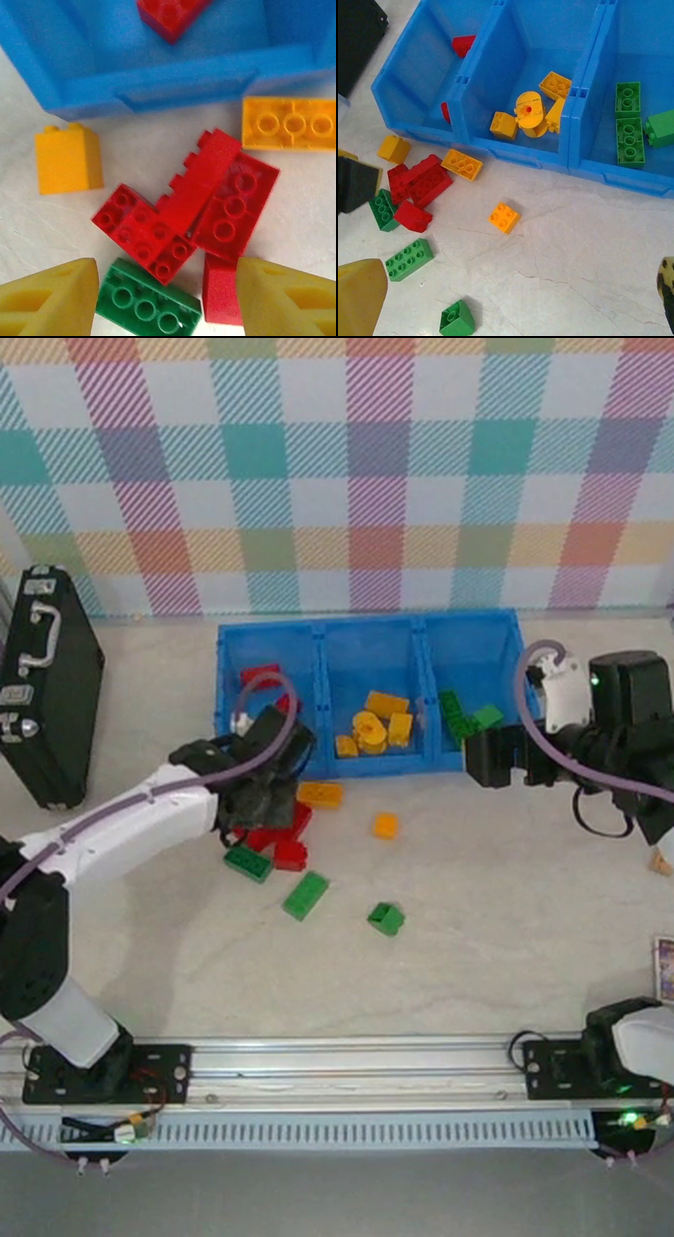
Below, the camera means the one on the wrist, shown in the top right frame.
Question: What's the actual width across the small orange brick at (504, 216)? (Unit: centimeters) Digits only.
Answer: 3.5

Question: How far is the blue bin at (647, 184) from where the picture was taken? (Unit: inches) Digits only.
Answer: 11.9

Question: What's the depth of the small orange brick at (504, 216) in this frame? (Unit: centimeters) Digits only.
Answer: 36.8

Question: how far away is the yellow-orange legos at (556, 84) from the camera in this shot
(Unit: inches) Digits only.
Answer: 16.4

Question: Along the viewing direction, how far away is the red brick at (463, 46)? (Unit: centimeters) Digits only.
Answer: 49.9

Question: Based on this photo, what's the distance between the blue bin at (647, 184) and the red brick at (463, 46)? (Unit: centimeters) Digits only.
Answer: 39.3

